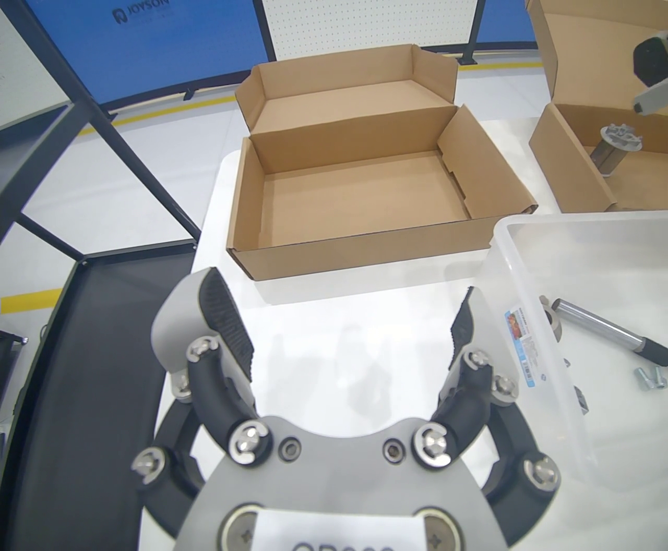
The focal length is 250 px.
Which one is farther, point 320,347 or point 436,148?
point 436,148

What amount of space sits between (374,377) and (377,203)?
23.1 centimetres

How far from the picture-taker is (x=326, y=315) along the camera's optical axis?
0.930 ft

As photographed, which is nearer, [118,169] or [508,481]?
[508,481]

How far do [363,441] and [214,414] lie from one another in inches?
1.77

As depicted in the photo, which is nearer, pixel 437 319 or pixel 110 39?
pixel 437 319

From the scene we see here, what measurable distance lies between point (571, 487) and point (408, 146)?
44.2cm

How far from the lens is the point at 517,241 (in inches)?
8.69

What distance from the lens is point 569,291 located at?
261 millimetres

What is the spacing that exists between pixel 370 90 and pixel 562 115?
31.4 centimetres

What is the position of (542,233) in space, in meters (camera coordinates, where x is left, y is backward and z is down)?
(-0.190, -0.212, -0.039)

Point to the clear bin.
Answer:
[501,272]

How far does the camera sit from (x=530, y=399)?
18.5 centimetres

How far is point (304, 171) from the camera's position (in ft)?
1.309

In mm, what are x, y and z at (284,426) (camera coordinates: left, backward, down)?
(12, -69, 42)

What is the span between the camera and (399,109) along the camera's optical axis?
0.387 meters

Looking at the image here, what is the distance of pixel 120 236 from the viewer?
1115 mm

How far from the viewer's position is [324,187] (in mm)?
379
